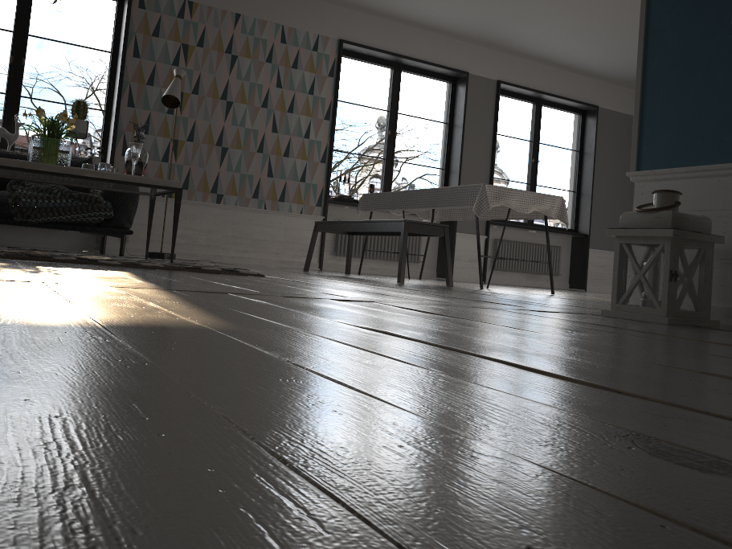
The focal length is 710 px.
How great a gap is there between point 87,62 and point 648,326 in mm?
37810

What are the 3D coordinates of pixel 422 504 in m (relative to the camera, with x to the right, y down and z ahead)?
(0.03, 0.11, 0.36)

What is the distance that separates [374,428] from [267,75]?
742 centimetres

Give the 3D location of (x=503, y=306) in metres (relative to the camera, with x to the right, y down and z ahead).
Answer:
(0.52, 0.12, 2.68)

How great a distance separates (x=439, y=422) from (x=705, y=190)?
246 centimetres

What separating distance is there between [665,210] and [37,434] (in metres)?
2.47

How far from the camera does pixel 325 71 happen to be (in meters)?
7.83

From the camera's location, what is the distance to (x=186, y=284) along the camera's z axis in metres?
2.28

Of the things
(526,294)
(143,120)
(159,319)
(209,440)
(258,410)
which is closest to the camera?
(209,440)

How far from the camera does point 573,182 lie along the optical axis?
33.6ft

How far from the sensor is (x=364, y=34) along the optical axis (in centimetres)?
805

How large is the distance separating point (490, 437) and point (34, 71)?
38574 mm

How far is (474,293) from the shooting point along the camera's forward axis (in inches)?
160

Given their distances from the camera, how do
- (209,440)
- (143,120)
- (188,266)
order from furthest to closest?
(143,120), (188,266), (209,440)

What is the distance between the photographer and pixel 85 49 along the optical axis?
35121 mm

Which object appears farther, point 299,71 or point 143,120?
point 299,71

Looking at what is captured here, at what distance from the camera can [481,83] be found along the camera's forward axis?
8901 mm

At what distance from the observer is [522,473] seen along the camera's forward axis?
44 cm

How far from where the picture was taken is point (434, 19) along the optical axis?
8.02m

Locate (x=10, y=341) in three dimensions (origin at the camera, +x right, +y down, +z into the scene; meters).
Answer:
(-0.39, 0.07, 0.80)

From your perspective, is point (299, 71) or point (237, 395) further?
point (299, 71)

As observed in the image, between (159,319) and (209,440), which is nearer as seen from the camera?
(209,440)

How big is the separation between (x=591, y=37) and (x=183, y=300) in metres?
7.76
